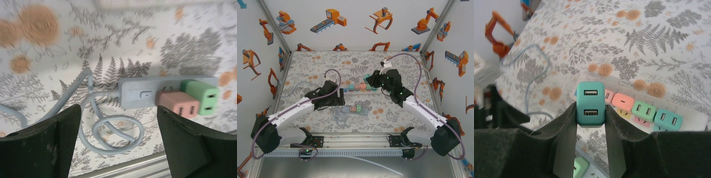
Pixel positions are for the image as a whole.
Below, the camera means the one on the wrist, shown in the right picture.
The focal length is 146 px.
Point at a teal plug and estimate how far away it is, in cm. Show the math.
Location: (590, 104)
Opposite edges: (590, 81), (590, 127)
Apparent span = 127 - 81 = 46 px
Real span ~ 4.2 cm
Depth = focal length * real span / apparent span = 146 * 4.2 / 46 = 13.3 cm
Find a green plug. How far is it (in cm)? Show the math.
Location: (643, 111)
Opposite edges: (632, 107), (654, 115)
Apparent span = sqrt((654 - 632)**2 + (115 - 107)**2) = 23 px
Real span ~ 4.0 cm
Depth = focal length * real span / apparent span = 146 * 4.0 / 23 = 25.4 cm
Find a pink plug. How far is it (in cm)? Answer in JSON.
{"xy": [623, 102], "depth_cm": 28.8}
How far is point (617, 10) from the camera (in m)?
0.476
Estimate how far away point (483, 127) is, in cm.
24.1
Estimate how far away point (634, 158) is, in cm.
3.1
